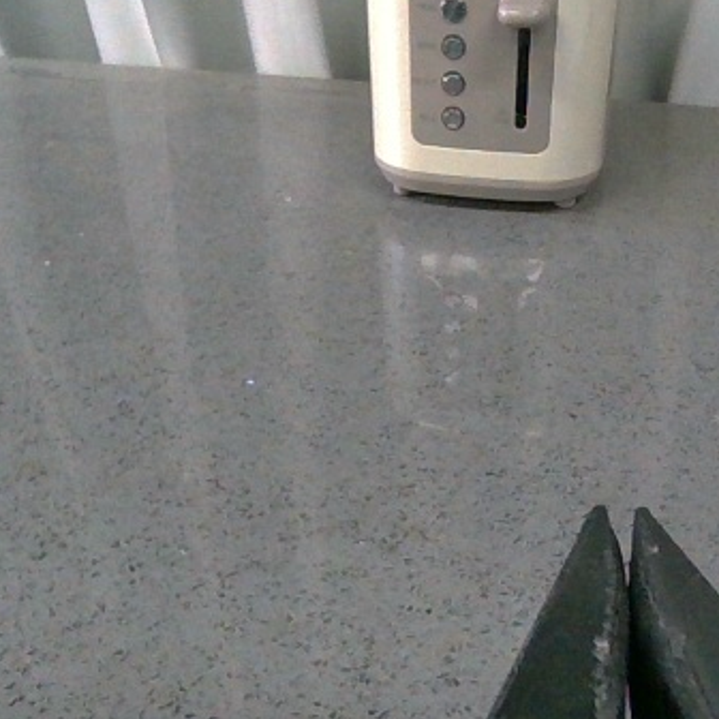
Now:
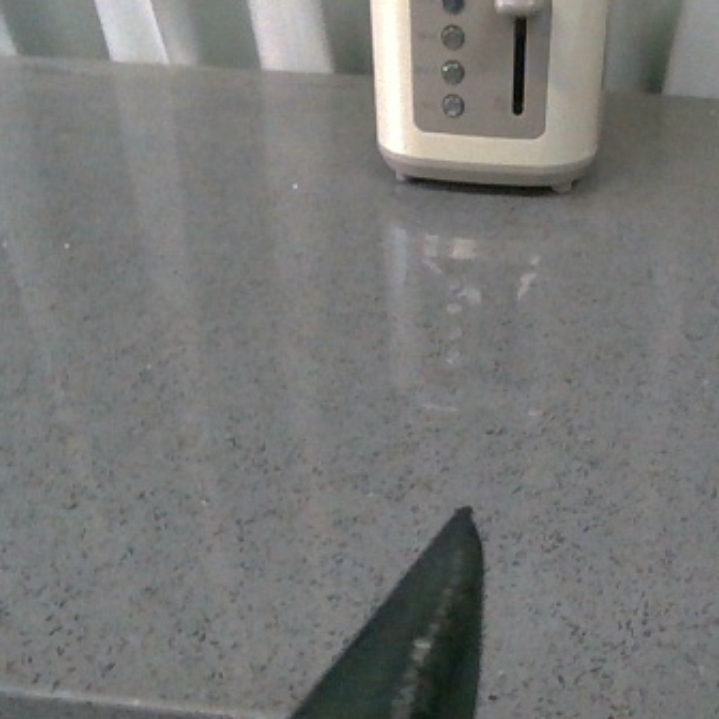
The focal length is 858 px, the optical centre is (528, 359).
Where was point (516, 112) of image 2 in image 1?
[519, 125]
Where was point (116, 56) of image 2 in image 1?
[107, 59]
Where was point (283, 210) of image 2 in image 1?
[275, 225]
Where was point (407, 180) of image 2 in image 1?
[405, 194]
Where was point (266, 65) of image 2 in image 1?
[261, 69]
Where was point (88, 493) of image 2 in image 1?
[59, 540]
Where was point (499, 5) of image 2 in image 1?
[502, 14]
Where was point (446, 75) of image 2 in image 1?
[446, 87]
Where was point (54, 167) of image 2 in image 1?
[39, 177]
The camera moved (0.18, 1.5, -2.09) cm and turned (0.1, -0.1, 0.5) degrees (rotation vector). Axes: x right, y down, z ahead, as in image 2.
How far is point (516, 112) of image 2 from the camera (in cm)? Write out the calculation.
In image 1: (519, 125)
Lens distortion: small
Corrected for the turn = (519, 125) rotated by (-0.1, 0.1, -0.5) degrees = (518, 127)
Disparity in y = 127 - 112 = 15 px
Pixels from centre = 127 - 359 = -232 px
Depth = (focal length * move down - pixels from centre * move ahead) / disparity = (858 * 1.5 - (-232) * (-2.09)) / 15 = (1287 - 484.88) / 15 = 802.12 / 15 = 53.5 cm
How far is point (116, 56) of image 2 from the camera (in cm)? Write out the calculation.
In image 1: (107, 59)
Lens distortion: small
Corrected for the turn = (107, 59) rotated by (-0.1, 0.1, -0.5) degrees = (107, 65)
Disparity in x = 107 - 116 = -9 px, too small to triangulate
Depth ≈ 84.8 cm
